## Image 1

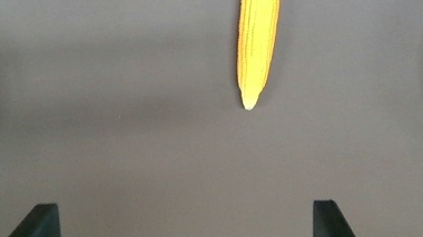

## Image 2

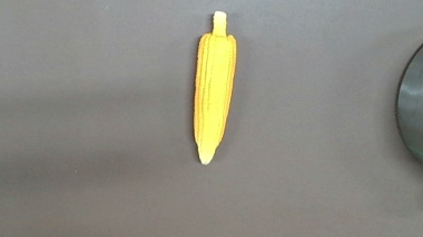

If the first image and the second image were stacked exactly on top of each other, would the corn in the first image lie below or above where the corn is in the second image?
above
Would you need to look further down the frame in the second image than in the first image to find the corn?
yes
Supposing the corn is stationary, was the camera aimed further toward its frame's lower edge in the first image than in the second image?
yes
